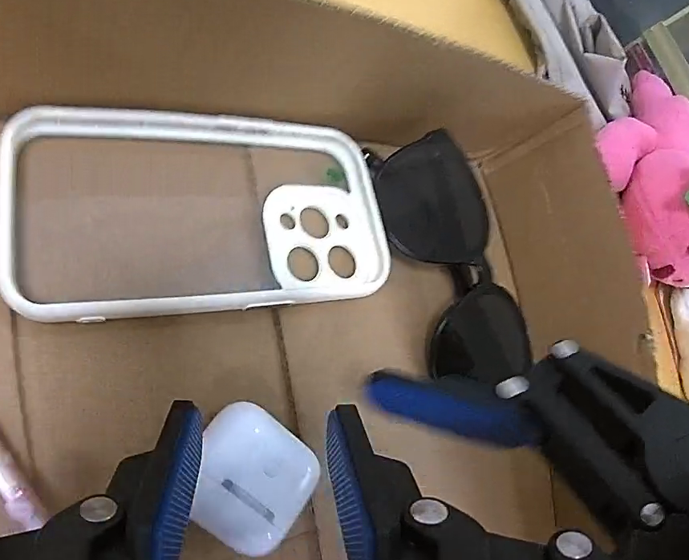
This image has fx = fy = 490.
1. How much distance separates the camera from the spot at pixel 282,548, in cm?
16.1 centimetres
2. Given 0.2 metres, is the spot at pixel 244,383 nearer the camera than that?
Yes
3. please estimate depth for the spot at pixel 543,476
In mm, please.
265 millimetres
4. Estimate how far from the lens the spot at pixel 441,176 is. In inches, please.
8.8 inches
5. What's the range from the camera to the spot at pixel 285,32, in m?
0.149 metres
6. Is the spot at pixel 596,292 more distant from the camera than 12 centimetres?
Yes
